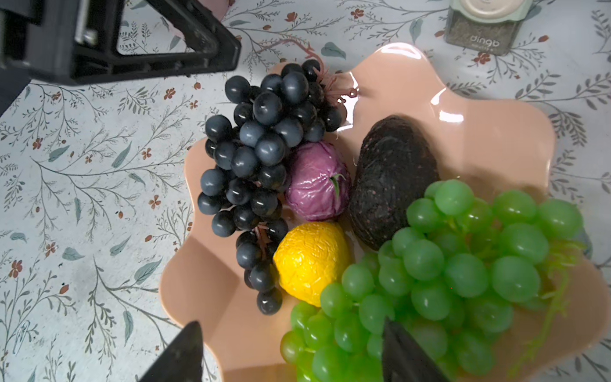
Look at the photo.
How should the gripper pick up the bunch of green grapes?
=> Grip it gently by the stem or around the middle of the bunch and lift slowly so that no grapes come loose.
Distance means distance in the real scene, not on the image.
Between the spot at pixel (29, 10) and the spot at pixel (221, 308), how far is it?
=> 17.7 cm
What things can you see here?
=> A wavy-edged bowl holding dark grapes, green grapes, a yellow fruit, a round purple item and a dark oval item, with a small lidded jar nearby on a patterned cloth.
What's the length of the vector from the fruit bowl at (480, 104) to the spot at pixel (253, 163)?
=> 15.3 cm
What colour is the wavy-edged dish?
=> Peach-pink
